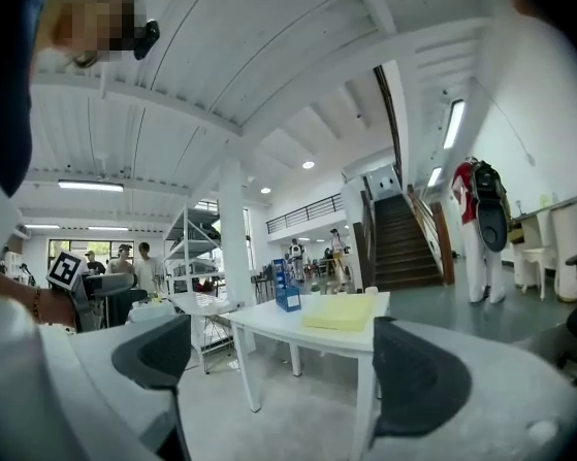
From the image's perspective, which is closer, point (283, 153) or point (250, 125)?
point (250, 125)

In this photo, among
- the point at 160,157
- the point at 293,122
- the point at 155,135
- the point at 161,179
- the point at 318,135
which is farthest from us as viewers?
the point at 318,135

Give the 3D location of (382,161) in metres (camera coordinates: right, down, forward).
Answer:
(4.308, -3.194, 6.385)

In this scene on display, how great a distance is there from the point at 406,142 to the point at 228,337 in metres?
4.20

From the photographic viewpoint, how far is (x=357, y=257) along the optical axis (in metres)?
2.72

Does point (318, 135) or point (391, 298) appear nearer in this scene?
point (391, 298)

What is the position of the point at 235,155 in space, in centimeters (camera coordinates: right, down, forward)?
(-75.7, -111.7, 211.3)

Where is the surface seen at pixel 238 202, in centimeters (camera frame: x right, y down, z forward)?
(-66.9, -38.5, 204.8)

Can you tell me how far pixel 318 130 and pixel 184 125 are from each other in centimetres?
621.3

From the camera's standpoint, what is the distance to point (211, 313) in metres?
1.18

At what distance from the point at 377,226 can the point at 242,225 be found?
4.06 metres

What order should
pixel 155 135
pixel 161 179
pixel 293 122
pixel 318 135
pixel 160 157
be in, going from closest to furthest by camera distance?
pixel 155 135 → pixel 160 157 → pixel 161 179 → pixel 293 122 → pixel 318 135

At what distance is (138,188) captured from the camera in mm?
2211

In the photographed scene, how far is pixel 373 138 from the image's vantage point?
617.5 centimetres

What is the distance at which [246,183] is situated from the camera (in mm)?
7742

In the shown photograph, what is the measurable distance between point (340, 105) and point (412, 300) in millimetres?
6813

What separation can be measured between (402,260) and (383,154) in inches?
217.27

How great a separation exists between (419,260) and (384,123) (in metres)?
6.51

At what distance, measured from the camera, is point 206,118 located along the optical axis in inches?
58.42

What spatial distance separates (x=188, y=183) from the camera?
286.1 centimetres

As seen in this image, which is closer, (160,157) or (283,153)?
(160,157)

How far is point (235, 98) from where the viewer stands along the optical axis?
4.784 feet

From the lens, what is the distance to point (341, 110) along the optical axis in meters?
5.45
